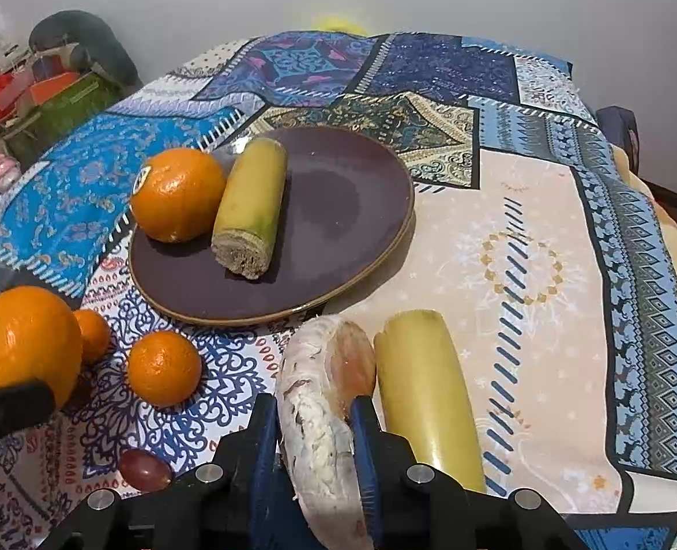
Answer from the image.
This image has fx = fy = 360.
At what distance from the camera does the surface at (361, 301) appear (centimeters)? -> 18.5 centimeters
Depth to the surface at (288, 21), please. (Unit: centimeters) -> 105.6 centimeters
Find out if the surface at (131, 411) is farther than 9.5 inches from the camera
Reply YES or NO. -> NO
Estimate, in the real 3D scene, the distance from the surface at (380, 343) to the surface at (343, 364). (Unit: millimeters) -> 27 millimeters
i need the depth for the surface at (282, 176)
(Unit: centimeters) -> 23.0 centimeters
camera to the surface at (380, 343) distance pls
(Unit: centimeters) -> 14.8 centimeters
